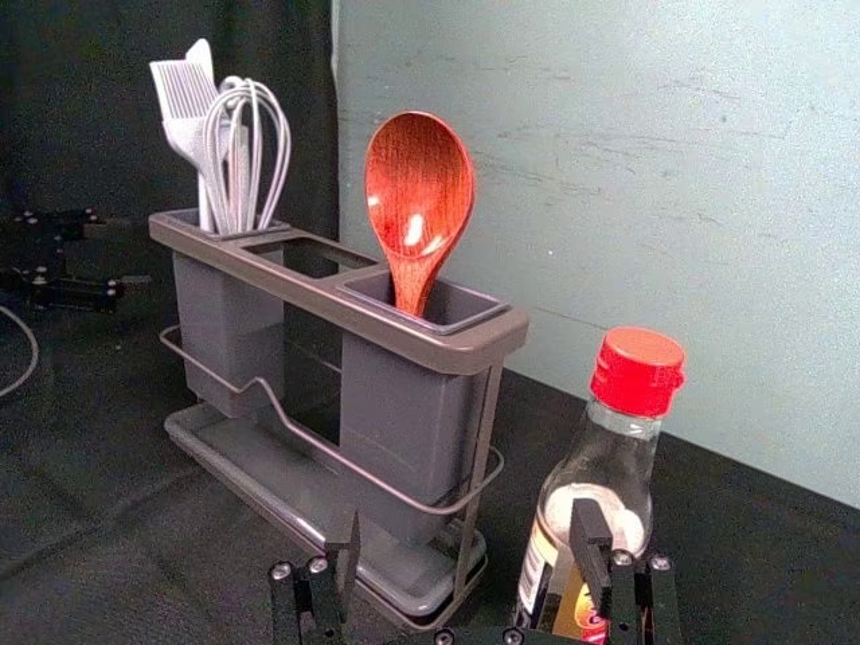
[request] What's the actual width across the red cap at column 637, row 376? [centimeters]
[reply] 3.0 cm.
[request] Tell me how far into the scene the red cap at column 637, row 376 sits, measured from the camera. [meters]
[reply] 0.183 m.
